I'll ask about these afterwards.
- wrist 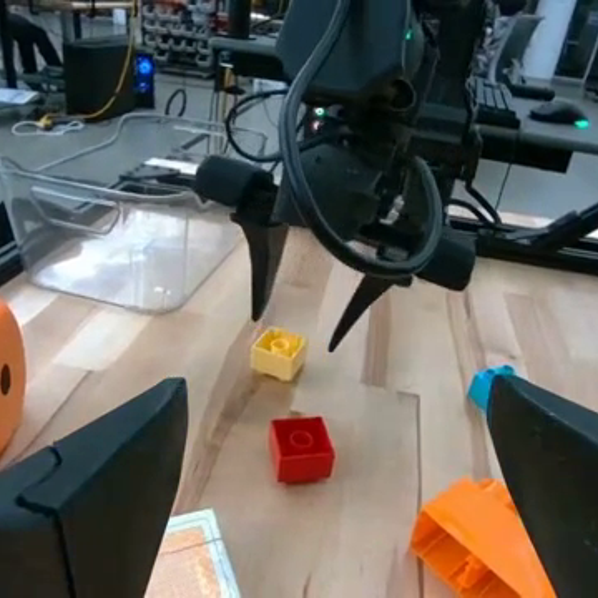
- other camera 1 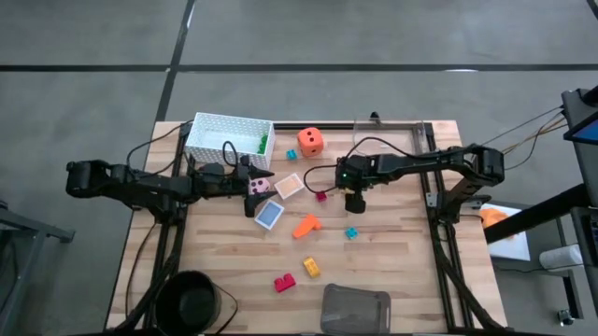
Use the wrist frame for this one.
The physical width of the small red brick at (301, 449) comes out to 35 mm.
